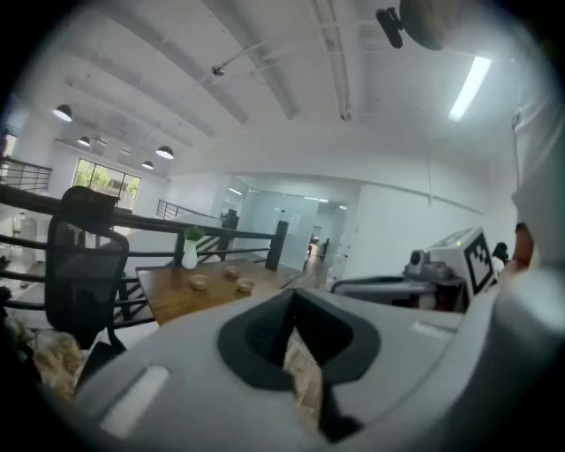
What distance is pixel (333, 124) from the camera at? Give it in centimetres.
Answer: 226.4 centimetres, roughly.
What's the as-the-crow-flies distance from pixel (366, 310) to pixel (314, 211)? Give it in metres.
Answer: approx 4.447 metres
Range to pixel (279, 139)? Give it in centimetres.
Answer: Its depth is about 270.5 centimetres.
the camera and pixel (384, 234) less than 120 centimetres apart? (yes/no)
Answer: no
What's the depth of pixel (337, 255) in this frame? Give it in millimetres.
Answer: I'd estimate 3241 millimetres.
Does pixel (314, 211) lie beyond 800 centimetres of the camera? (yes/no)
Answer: no
